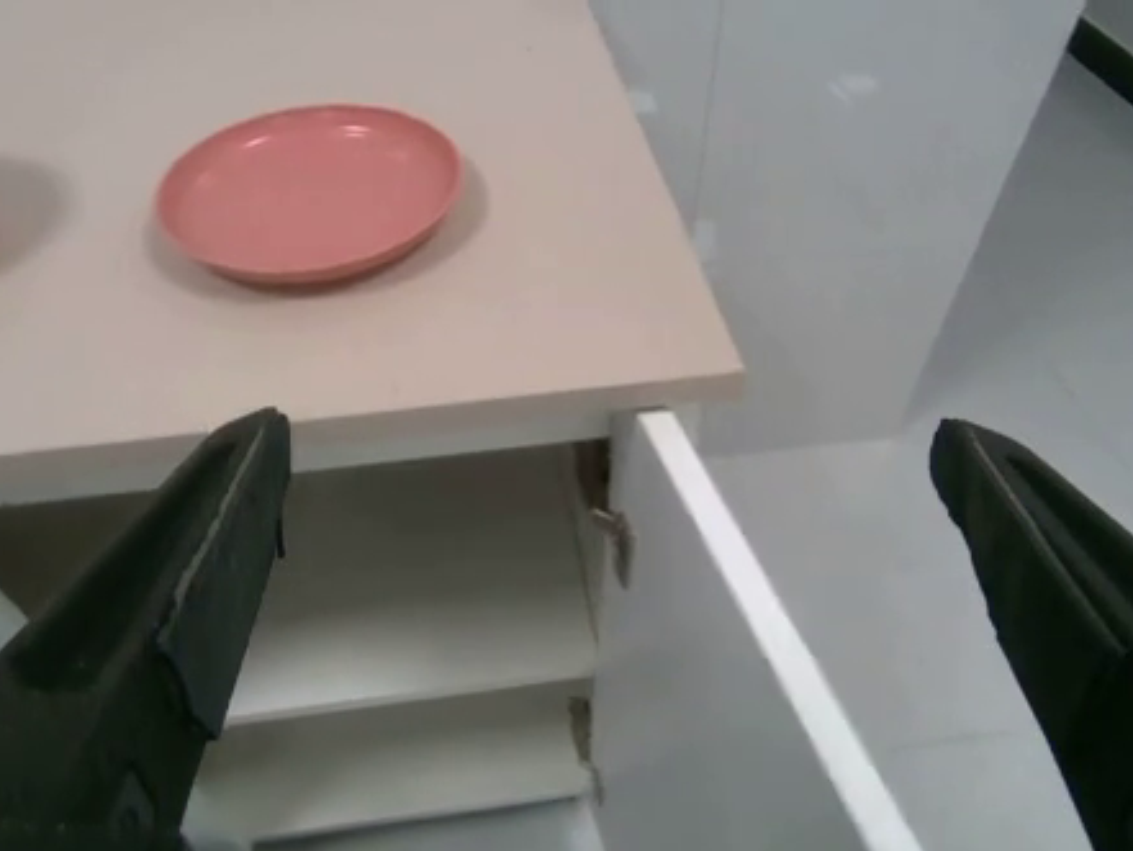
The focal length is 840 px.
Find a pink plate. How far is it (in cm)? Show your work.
Pixel: (314, 191)
Endpoints: (158, 194), (456, 194)
Apparent size = 456 - 158 = 298 px
Actual size ~ 16.2 cm
Distance from the camera = focal length * actual size / apparent size = 840 * 16.2 / 298 = 45.7 cm
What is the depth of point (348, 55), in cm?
57.1
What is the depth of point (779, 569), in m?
1.169
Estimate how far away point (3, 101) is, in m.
0.537
